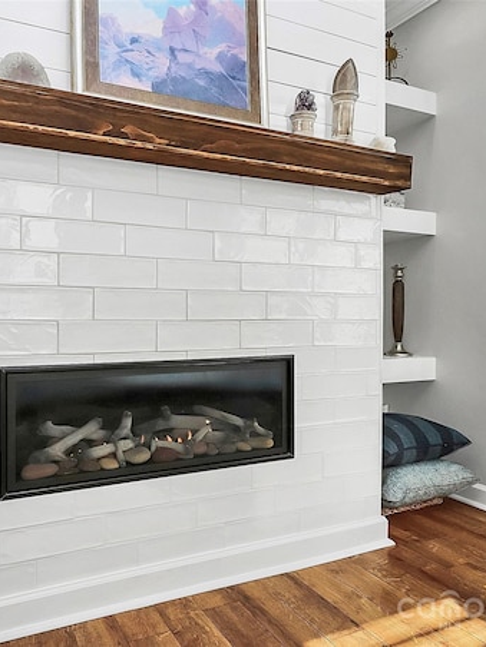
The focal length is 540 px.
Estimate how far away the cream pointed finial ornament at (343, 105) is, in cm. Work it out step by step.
Opposite edges: (347, 59), (346, 141)
Physical span ≈ 30.0 cm
Span in the image = √((347 − 346)² + (141 − 59)²) = 82 px
Depth = focal length × physical span / span in the image = 540 × 30.0 / 82 = 197.6 cm
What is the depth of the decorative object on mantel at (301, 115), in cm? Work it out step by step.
Opposite edges: (307, 89), (300, 134)
Physical span ≈ 16.2 cm
Span in the image = √((307 − 300)² + (134 − 89)²) = 46 px
Depth = focal length × physical span / span in the image = 540 × 16.2 / 46 = 190.2 cm
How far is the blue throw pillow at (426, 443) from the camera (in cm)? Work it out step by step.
Opposite edges: (382, 440), (470, 440)
Physical span ≈ 40.2 cm
Span in the image = 470 − 382 = 88 px
Depth = focal length × physical span / span in the image = 540 × 40.2 / 88 = 246.7 cm
